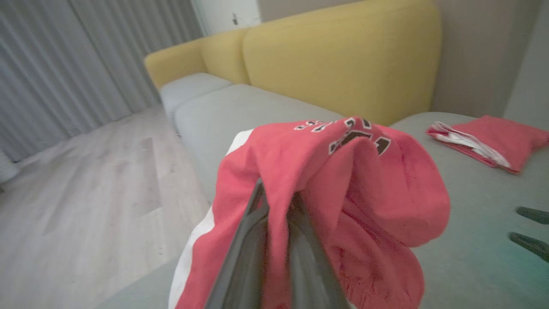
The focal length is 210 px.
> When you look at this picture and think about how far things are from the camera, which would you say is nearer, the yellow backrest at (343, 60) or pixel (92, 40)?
the yellow backrest at (343, 60)
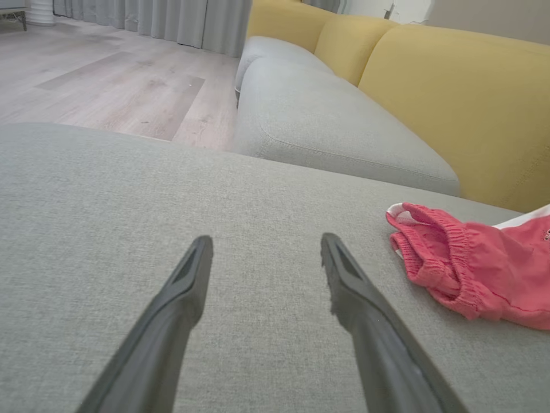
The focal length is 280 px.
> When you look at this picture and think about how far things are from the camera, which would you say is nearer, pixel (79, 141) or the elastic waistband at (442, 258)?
the elastic waistband at (442, 258)
